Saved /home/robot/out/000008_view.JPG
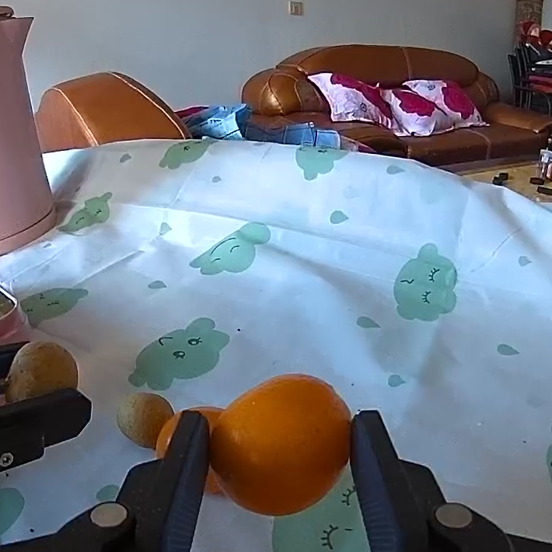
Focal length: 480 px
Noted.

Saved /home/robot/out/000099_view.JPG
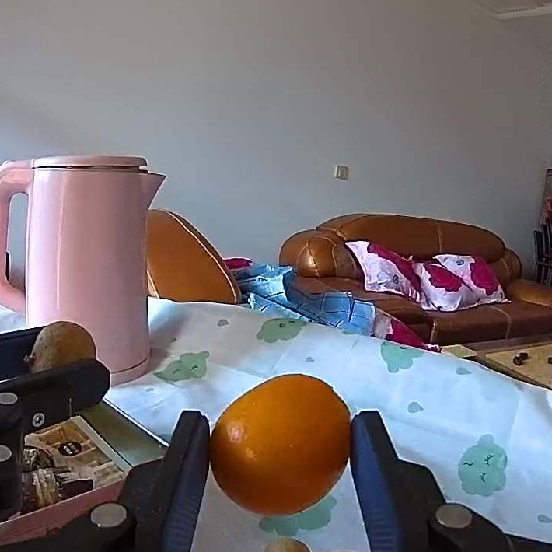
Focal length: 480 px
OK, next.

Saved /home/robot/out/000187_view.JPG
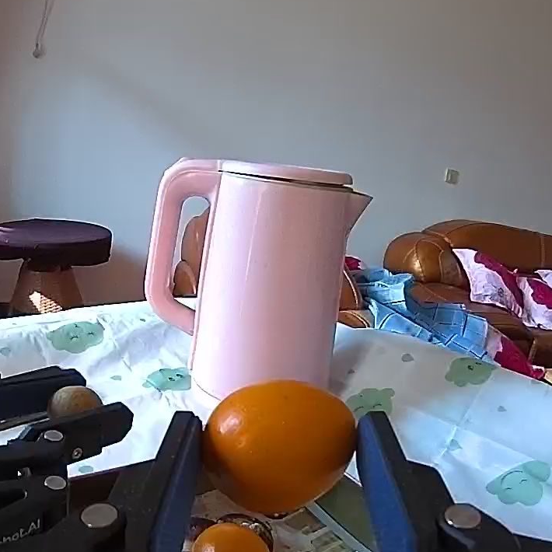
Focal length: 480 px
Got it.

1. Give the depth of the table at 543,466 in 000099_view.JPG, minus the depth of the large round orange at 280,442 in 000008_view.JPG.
22.6 cm
